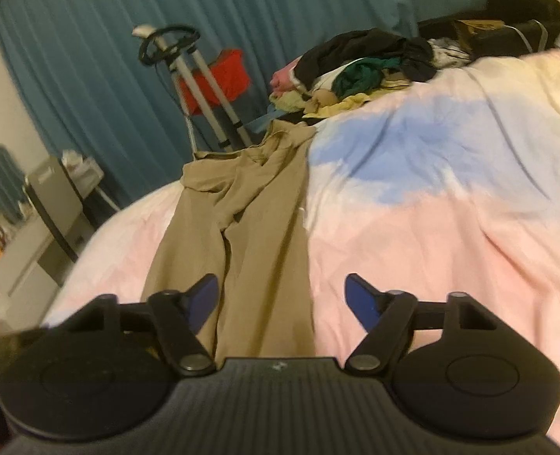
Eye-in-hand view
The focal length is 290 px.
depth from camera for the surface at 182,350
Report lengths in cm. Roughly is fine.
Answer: 6
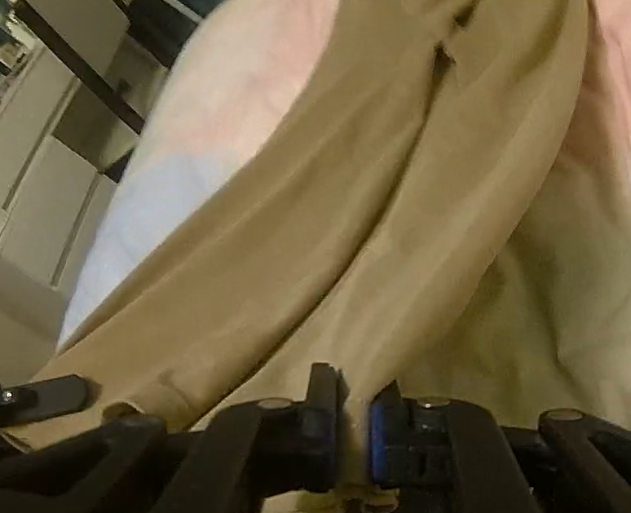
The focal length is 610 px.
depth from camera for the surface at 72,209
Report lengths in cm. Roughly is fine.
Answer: 141
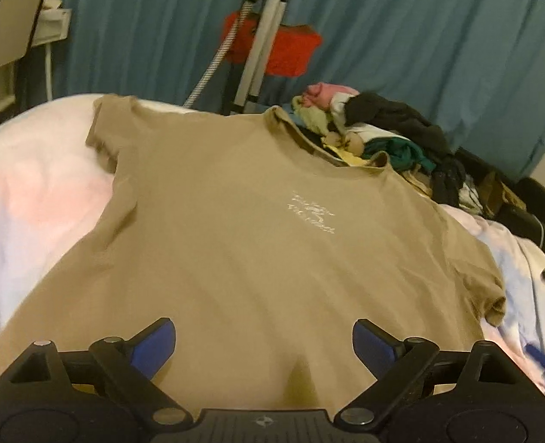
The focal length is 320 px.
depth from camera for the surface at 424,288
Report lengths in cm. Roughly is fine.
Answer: 31
